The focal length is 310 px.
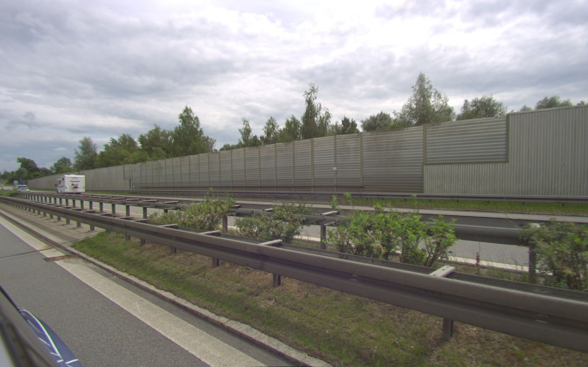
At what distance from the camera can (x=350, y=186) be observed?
20.7 meters

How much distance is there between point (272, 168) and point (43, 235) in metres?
17.8

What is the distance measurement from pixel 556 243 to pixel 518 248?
0.68 metres

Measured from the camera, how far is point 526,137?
576 inches

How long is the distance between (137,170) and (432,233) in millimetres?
48467

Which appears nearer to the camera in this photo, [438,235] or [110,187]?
[438,235]

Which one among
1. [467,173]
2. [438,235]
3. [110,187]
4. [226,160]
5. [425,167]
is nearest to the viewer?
[438,235]

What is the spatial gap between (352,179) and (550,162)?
10.2m

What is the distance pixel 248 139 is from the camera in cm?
6425

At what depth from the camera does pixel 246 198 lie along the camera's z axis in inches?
1106

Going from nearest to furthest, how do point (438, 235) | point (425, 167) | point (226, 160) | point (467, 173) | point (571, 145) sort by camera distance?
point (438, 235)
point (571, 145)
point (467, 173)
point (425, 167)
point (226, 160)

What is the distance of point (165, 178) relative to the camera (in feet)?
127

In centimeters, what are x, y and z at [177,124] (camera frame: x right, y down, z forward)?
(-1825, -932, 4994)

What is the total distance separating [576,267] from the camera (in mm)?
2404

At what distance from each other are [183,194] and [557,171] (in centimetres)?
3045

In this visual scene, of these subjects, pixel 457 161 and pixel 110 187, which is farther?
pixel 110 187

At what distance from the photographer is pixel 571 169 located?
44.9ft

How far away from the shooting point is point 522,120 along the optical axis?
1473 centimetres

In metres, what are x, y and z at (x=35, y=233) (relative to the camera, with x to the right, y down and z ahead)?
(-7.90, 1.55, 9.51)

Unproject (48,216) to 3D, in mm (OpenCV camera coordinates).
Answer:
(-9758, 1328, 12391)

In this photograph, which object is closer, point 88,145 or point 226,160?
point 226,160

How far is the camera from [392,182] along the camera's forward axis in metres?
18.9

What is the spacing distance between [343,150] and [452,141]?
6753 mm
